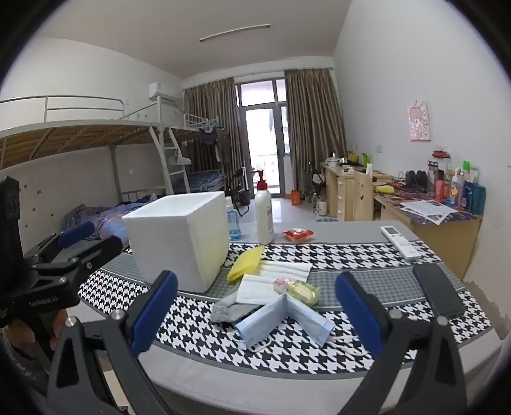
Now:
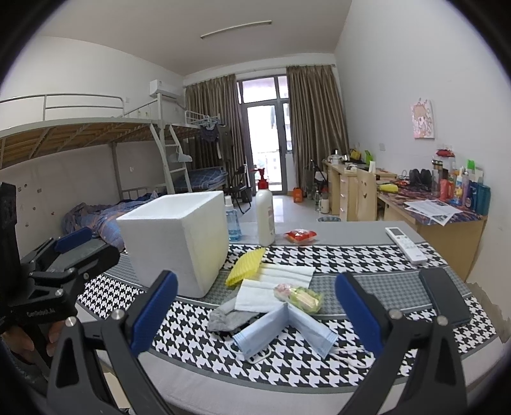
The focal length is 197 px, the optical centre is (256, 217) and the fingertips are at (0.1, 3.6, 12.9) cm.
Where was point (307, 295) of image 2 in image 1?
[304, 287]
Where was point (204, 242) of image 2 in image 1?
[207, 239]
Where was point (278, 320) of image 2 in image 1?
[278, 310]
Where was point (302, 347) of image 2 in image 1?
[300, 336]
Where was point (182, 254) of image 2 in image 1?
[187, 250]
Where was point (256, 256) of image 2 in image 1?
[255, 253]
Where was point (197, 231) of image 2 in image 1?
[200, 229]
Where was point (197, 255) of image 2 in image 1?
[200, 251]
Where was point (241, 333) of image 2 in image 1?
[243, 322]
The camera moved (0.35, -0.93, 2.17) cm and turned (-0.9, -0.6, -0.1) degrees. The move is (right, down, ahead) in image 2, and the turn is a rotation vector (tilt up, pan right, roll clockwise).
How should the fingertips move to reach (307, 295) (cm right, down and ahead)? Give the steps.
Same point in image 1: (304, 287)
Lens distortion: too large to triangulate
Estimated depth ≈ 27.1 cm
Right of the camera ≈ 7.6 cm
Down from the camera ≈ 11.6 cm
From the fingertips = (right, down, depth) − fingertips = (7.6, 11.6, 27.1) − (0.1, 3.6, 12.9) = (7.5, 8.0, 14.2) cm
Between the fingers? no
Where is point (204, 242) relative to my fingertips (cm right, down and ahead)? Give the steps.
Same point in image 1: (207, 239)
Lens distortion: small
Corrected for the turn = (207, 239) rotated by (0.9, 0.6, 0.1) degrees = (209, 236)
Shift in y = 236 − 242 = -6 px, too small to triangulate
Estimated depth ≈ 34.6 cm
Right of the camera ≈ -9.4 cm
Down from the camera ≈ 4.6 cm
From the fingertips = (right, down, depth) − fingertips = (-9.4, 4.6, 34.6) − (0.1, 3.6, 12.9) = (-9.5, 1.0, 21.7) cm
Between the fingers? no
